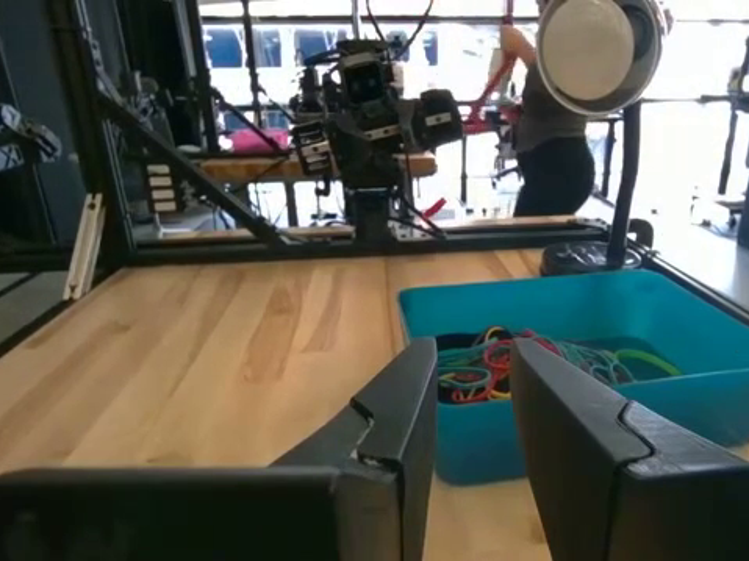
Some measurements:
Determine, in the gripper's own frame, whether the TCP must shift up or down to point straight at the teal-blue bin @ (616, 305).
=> down
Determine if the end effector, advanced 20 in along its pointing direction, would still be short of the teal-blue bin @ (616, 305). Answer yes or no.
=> no
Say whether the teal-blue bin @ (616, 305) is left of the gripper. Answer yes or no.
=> no
